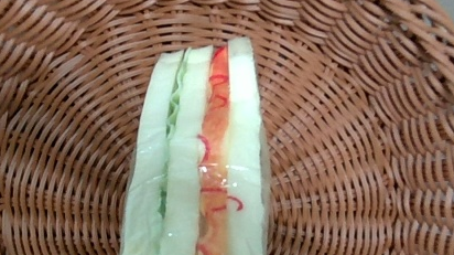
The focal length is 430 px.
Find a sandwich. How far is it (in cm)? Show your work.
Location: (196, 229)
Edges: (123, 215), (268, 215)
Size in the image = 268 - 123 = 145 px
Actual size ~ 5.1 cm
Distance from the camera = focal length * actual size / size in the image = 430 * 5.1 / 145 = 15.1 cm
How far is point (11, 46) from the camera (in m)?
0.20
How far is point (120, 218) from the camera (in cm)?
23.3
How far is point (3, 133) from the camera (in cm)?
22.6
